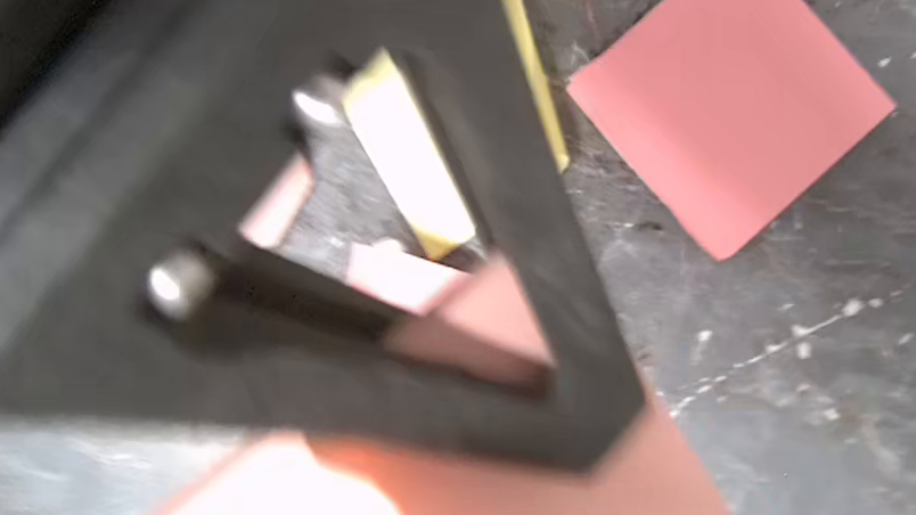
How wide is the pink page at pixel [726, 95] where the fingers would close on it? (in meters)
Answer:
I'd put it at 0.076 m.
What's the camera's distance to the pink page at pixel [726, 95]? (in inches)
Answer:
Somewhere near 9.9 in.
